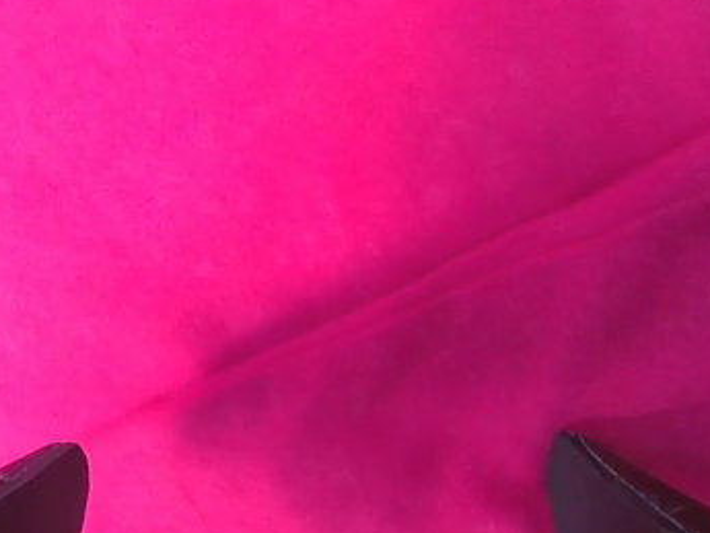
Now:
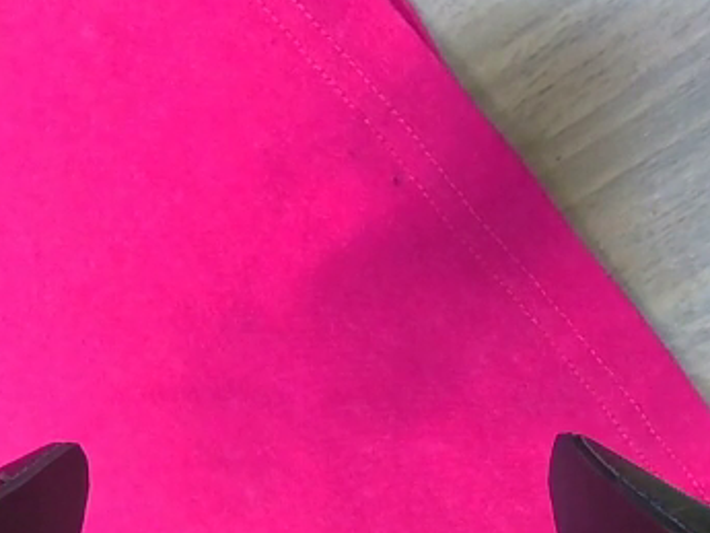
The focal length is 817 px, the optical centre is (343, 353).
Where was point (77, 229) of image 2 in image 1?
[208, 462]
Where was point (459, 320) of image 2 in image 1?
out of view
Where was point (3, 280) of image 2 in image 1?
[105, 489]
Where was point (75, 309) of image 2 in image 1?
out of view
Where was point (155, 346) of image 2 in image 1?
out of view
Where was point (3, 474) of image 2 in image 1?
on the gripper
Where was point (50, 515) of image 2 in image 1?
on the gripper
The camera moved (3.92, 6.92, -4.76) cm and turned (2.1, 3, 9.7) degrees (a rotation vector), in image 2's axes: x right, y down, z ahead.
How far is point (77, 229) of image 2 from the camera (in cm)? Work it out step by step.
Same point in image 1: (208, 462)
Lens distortion: small
Without the rotation = (208, 462) rotated by (-2.1, -3, -9.7) degrees = (186, 519)
Shift in y = 519 - 229 = 290 px
Pixels from centre = 519 - 353 = 166 px
Depth = (focal length * move down - pixels from centre * move ahead) / shift = (817 * 6.92 - 166 * (-4.76)) / 290 = (5653.64 - (-790.16)) / 290 = 6443.8 / 290 = 22.2 cm
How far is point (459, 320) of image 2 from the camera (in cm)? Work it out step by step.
Same point in image 1: out of view, so can't triangulate
Depth: about 20.7 cm
